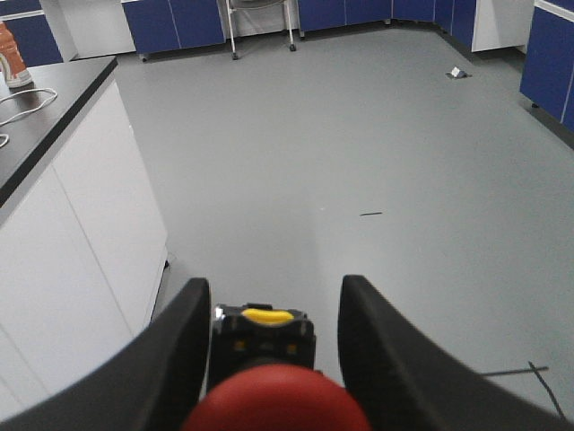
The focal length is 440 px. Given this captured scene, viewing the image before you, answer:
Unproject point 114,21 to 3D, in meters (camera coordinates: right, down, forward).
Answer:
(-1.467, -1.597, 4.053)

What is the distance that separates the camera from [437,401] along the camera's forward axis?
65 mm

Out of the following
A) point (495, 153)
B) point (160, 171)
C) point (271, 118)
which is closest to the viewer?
point (495, 153)

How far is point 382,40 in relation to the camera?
3.566 meters

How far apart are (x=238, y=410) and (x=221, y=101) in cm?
305.4

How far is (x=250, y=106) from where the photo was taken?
288.1cm

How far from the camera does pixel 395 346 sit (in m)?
0.081

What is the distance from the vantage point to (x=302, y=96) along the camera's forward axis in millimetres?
2884

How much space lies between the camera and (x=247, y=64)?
11.778 ft

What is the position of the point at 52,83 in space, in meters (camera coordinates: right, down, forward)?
(-0.601, -0.307, 1.202)

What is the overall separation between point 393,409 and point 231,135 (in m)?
2.536

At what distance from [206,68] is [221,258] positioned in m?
2.375

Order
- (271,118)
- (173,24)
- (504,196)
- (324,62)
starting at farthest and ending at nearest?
(173,24), (324,62), (271,118), (504,196)

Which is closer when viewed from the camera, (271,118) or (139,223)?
(139,223)

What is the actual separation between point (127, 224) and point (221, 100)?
1.869 m

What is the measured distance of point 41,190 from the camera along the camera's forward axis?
0.898 m

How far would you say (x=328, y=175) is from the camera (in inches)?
81.42

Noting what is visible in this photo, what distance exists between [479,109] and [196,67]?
89.62 inches

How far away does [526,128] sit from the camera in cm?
216.5

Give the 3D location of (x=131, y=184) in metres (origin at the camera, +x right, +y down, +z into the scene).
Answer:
(-0.452, -0.039, 1.389)

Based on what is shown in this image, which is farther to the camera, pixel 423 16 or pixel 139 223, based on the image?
pixel 423 16

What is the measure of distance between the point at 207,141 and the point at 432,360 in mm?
2524

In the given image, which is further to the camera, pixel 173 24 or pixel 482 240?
pixel 173 24
